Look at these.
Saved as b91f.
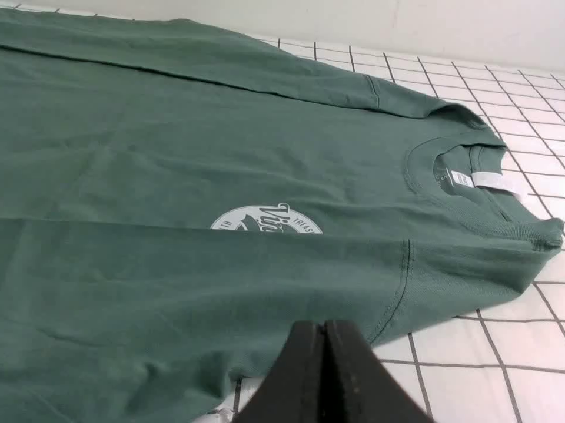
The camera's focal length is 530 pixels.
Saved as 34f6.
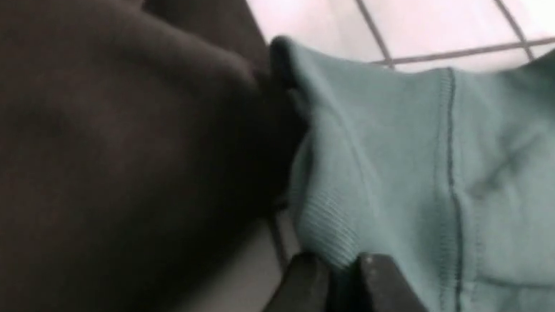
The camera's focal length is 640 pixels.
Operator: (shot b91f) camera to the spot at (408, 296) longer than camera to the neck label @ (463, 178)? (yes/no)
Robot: No.
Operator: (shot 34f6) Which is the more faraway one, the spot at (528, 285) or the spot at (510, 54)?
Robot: Between the spot at (528, 285) and the spot at (510, 54), the more distant from the lens is the spot at (510, 54).
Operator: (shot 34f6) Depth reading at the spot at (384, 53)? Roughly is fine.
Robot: The camera is separated from the spot at (384, 53) by 18 cm.
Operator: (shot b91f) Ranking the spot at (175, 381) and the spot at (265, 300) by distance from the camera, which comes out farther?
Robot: In terms of distance to the camera, between the spot at (175, 381) and the spot at (265, 300) the larger belongs to the spot at (265, 300).
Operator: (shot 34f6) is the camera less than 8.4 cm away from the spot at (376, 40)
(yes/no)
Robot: No.
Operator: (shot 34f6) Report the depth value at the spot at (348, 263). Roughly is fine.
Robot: The spot at (348, 263) appears at a camera distance of 11 cm.
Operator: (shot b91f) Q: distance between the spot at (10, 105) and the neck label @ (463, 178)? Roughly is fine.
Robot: The actual distance between the spot at (10, 105) and the neck label @ (463, 178) is close to 39 cm.
